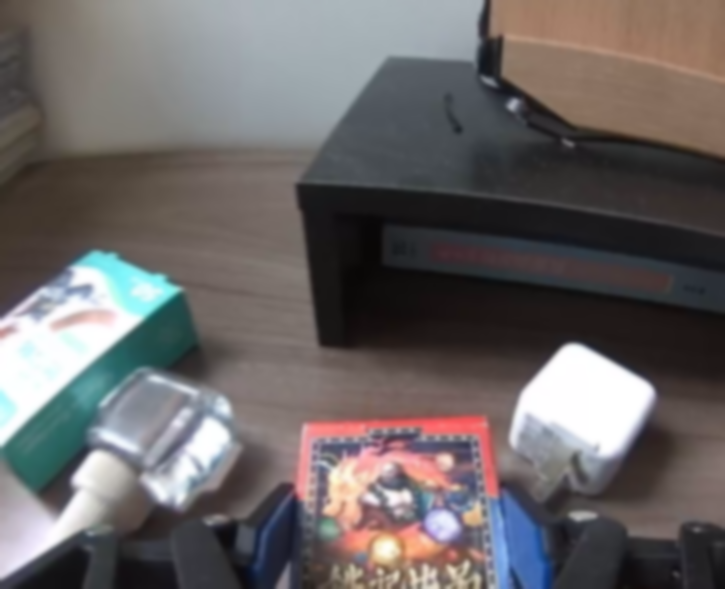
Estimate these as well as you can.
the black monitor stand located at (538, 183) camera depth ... 7.2 in
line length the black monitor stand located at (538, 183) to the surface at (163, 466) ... 6.3 in
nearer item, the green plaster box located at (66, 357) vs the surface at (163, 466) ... the surface at (163, 466)
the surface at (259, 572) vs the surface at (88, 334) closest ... the surface at (259, 572)
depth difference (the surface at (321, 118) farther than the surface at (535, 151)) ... 7.6 in
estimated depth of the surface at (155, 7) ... 14.2 in
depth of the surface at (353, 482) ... 5.2 in
